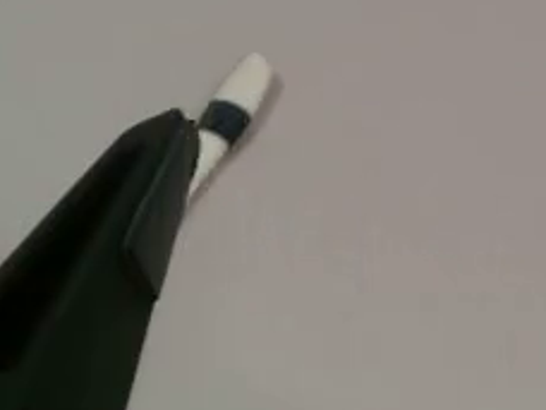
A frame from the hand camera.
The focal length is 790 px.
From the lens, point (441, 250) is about 455 mm away.
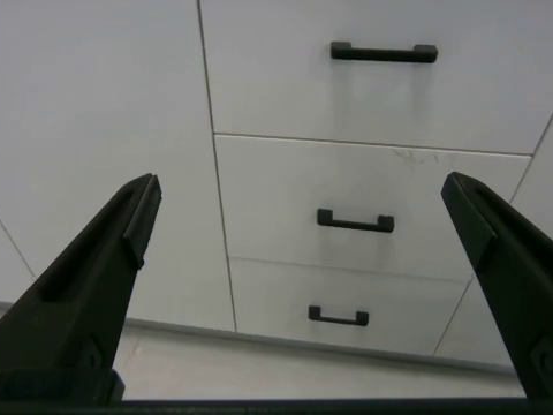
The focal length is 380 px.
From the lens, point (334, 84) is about 418 mm away.
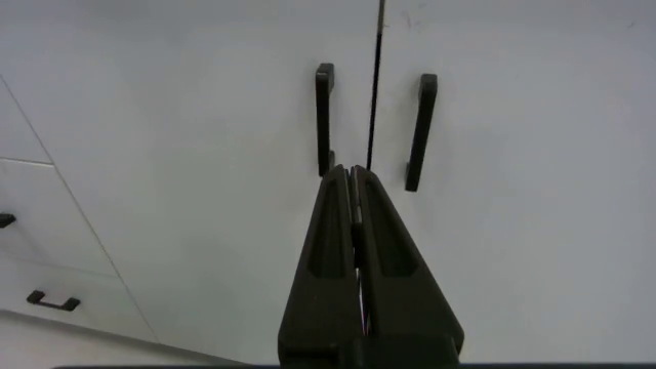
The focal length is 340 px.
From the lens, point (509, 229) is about 346 mm away.
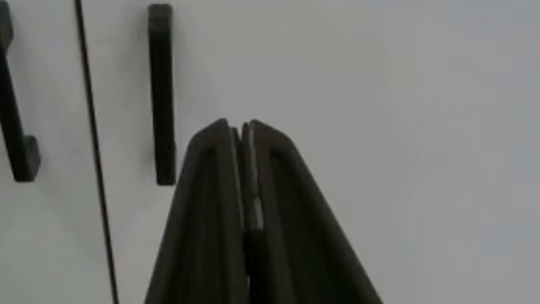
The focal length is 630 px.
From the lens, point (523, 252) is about 455 mm away.
